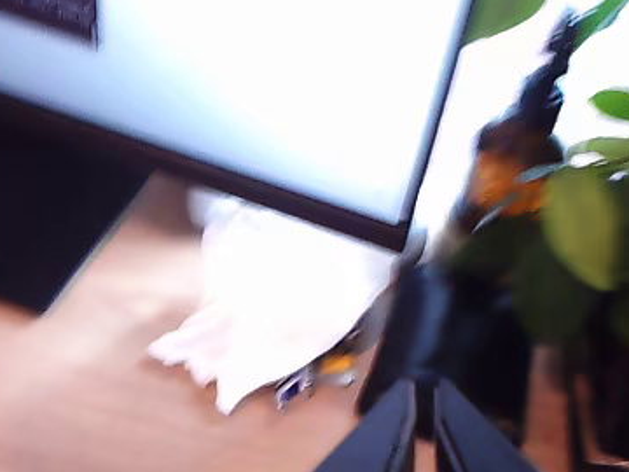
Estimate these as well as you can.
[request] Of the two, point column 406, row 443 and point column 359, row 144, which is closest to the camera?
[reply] Point column 406, row 443
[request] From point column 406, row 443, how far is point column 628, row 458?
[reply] 34.3 cm
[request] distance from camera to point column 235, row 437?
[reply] 43.9 cm
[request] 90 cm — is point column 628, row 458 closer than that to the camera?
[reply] Yes
